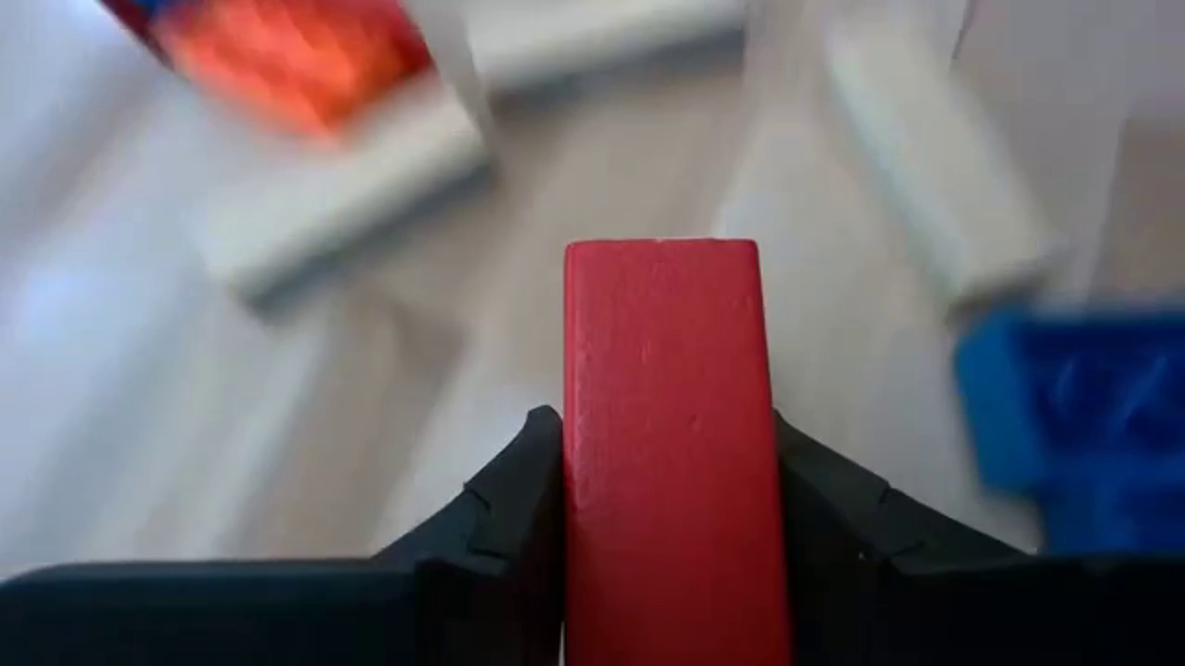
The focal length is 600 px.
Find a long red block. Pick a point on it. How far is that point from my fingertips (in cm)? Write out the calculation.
Where the fingertips would meet: pixel (653, 443), depth ≈ 11.0 cm
Long red block: pixel (676, 574), depth ≈ 7.5 cm
Ahead = object depth - fingertip depth = 7.5 - 11.0 = -3.5 cm
Right of the fingertips ≈ 0.0 cm
Down from the fingertips ≈ 1.0 cm
Total distance = √(ahead² + right² + down²) = √((-3.5)² + 0.0² + 1.0²) = 3.6 cm
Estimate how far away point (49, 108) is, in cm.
19.2
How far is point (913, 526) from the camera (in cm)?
6.4
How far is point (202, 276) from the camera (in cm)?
16.4
